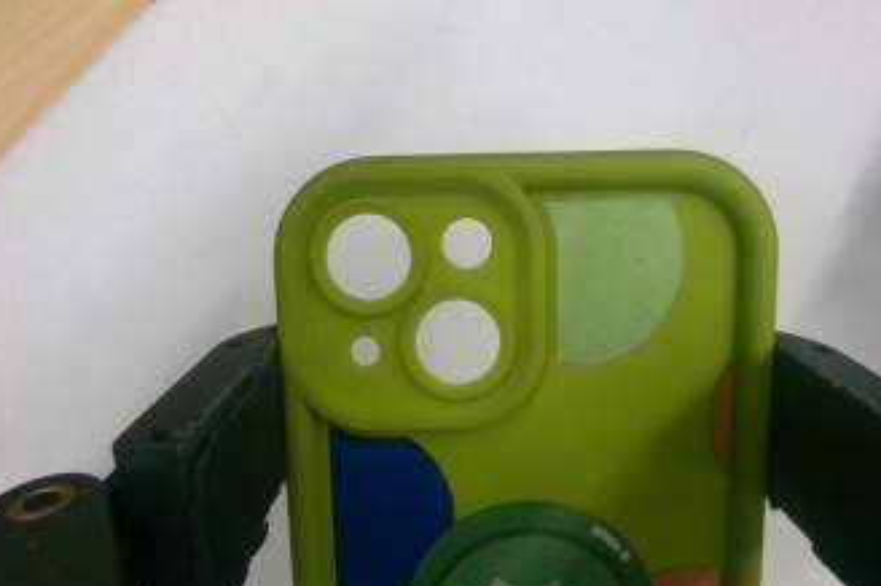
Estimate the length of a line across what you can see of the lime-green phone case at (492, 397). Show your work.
Physical span ≈ 6.6 cm
Endpoints: (286, 397), (766, 397)
Span in the image = 766 - 286 = 480 px
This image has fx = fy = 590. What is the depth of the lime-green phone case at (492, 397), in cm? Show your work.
Distance = focal length · physical span / span in the image = 590 · 6.6 / 480 = 8.1 cm
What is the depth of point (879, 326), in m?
0.221
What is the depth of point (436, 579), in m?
0.083
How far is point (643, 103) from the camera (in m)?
0.242
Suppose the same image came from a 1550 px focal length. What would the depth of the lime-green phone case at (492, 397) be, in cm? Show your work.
Distance = focal length · physical span / span in the image = 1550 · 6.6 / 480 = 21.3 cm
